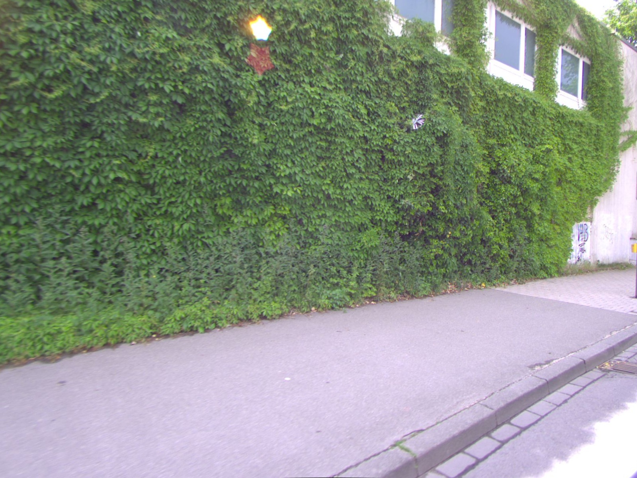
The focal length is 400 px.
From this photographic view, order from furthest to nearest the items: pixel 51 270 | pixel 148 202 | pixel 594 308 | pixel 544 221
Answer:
pixel 544 221 > pixel 594 308 > pixel 148 202 > pixel 51 270

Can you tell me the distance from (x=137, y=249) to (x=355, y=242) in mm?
3693

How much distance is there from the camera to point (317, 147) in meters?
7.10

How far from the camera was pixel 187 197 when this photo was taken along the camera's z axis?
557cm

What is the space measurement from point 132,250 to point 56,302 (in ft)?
3.35

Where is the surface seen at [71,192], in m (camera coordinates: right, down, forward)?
(-3.15, -0.57, 5.16)

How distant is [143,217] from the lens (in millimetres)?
5345

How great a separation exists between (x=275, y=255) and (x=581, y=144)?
11502 mm

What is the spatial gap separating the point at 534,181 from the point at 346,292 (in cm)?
653

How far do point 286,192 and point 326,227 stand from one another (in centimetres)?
103

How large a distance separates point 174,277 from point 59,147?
6.64 ft

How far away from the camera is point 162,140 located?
5497mm

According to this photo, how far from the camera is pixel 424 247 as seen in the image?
8295mm

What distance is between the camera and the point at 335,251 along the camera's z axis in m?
6.95

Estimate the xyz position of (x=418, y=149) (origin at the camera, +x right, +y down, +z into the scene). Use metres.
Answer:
(1.99, -1.70, 7.78)

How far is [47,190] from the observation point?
479 centimetres

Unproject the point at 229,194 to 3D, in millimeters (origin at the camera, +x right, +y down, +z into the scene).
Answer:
(-1351, -659, 6061)

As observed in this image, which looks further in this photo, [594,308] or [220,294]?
[594,308]

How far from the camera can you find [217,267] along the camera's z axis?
572 centimetres

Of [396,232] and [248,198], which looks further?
[396,232]

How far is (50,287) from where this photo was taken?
4532 millimetres

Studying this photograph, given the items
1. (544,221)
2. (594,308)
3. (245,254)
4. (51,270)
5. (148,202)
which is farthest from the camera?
(544,221)

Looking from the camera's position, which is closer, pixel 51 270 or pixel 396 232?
pixel 51 270
